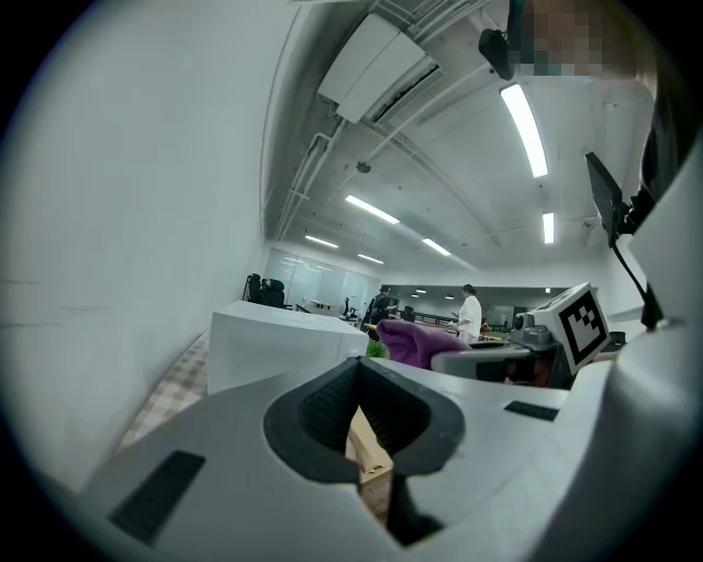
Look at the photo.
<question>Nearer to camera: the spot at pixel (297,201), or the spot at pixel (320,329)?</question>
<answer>spot at pixel (320,329)</answer>
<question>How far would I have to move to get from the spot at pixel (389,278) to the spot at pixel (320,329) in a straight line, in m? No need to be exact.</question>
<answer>5.7</answer>
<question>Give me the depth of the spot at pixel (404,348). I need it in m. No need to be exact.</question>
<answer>0.2</answer>
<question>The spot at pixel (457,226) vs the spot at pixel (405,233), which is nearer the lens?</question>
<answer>spot at pixel (457,226)</answer>
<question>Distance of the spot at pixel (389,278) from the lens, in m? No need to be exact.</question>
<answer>6.0</answer>
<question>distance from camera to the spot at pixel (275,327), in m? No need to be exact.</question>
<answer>0.4</answer>
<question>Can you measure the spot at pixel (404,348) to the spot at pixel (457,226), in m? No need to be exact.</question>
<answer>4.7</answer>
